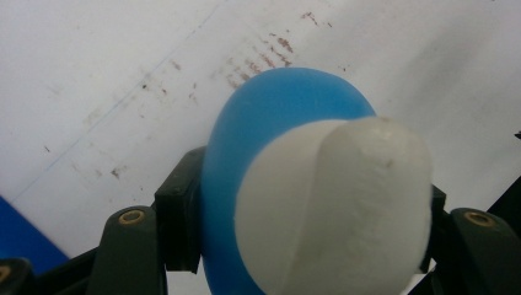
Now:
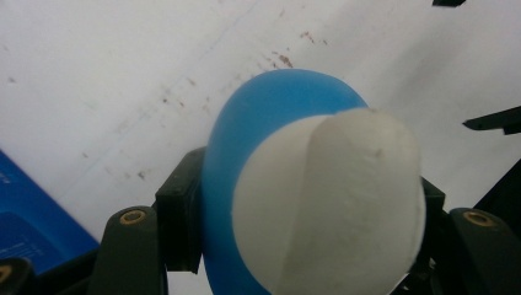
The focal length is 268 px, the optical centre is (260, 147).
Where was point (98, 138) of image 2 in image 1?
[64, 128]
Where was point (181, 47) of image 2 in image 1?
[164, 24]
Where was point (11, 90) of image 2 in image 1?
out of view
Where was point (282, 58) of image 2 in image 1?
[280, 41]
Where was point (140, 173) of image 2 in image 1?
[114, 171]
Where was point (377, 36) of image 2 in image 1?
[388, 20]
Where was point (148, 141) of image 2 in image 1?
[123, 134]
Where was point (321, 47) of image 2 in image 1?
[325, 30]
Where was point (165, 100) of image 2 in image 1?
[144, 85]
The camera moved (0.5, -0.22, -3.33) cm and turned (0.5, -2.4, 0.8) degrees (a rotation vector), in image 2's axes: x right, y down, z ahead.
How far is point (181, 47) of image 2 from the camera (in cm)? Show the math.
In image 1: (164, 24)
Lens distortion: small
Without the rotation = (164, 24) rotated by (-0.5, 2.4, -0.8) degrees = (175, 30)
Disparity in y = 30 - 47 = -17 px
Pixels from centre = 30 - 147 = -117 px
Depth = (focal length × move down - pixels from centre × move ahead) / disparity = (268 × (-0.22) - (-117) × (-3.33)) / (-17) = (-58.96 - 389.61) / (-17) = -448.57 / (-17) = 26.4 cm
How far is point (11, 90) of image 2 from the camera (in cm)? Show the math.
In image 1: out of view, so can't triangulate
Depth ≈ 25.9 cm
